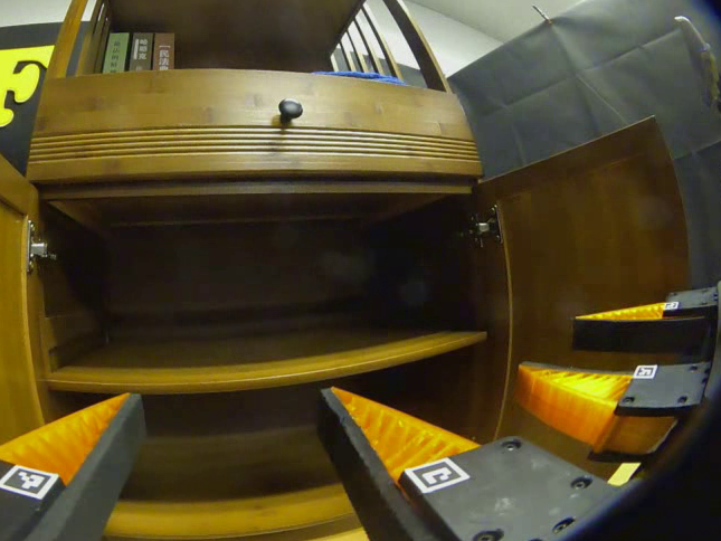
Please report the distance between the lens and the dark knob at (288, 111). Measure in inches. About 13.4 inches
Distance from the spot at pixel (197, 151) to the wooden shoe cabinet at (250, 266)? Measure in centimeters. About 39.9 centimeters
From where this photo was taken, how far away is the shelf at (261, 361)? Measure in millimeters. About 433 millimeters
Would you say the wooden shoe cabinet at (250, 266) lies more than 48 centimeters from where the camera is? Yes
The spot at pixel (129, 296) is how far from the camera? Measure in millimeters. About 578 millimeters
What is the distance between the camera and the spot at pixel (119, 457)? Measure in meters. About 0.093 meters
